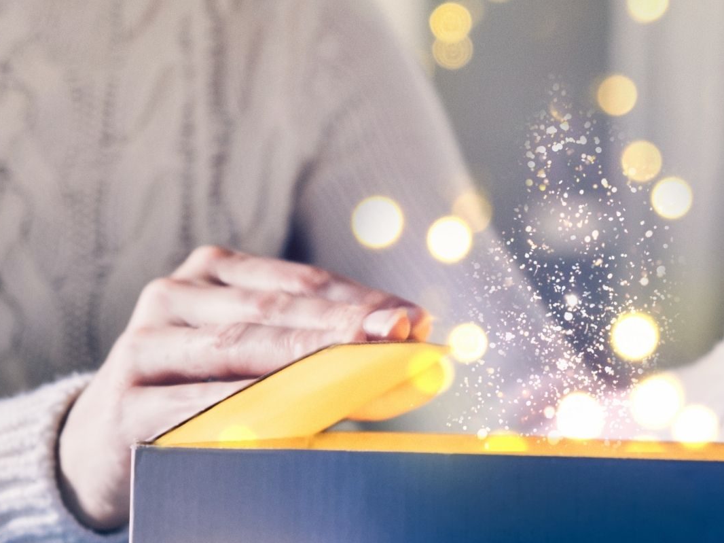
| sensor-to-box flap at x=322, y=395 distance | 14.1 in |
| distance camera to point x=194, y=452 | 12.5 in |
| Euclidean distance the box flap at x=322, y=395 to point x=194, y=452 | 2.1 in |
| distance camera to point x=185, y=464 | 12.5 in |
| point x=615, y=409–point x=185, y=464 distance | 6.6 in |
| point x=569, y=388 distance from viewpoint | 16.3 in |
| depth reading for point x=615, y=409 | 16.2 in |
